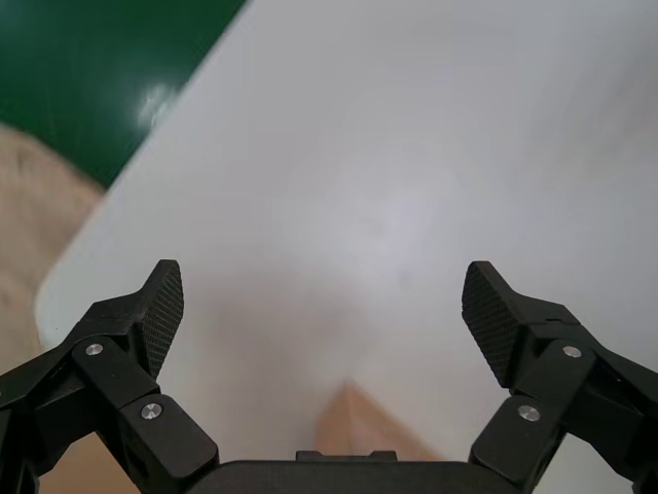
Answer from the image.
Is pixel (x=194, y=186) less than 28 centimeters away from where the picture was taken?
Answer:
no
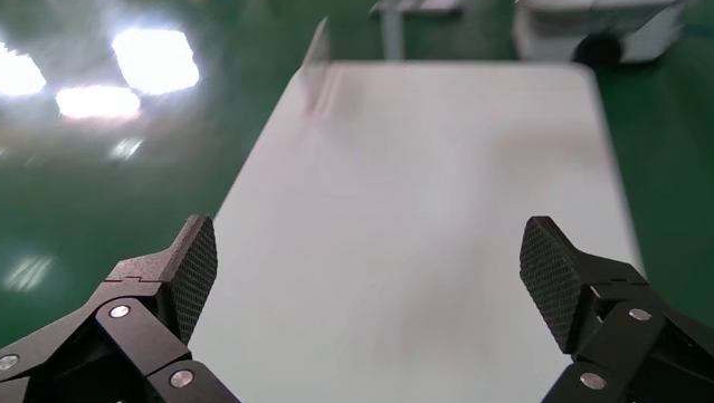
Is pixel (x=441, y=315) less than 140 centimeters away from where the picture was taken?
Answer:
yes
